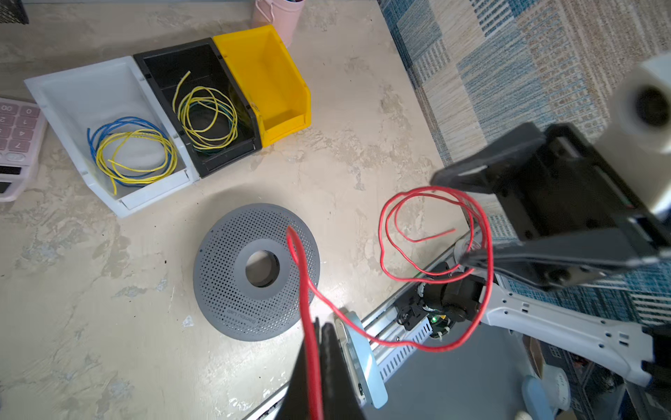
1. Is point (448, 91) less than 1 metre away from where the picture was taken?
Yes.
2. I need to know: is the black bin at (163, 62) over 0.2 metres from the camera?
Yes.
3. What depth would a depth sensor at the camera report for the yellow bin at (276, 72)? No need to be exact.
About 0.49 metres.
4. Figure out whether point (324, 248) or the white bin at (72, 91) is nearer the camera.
the white bin at (72, 91)
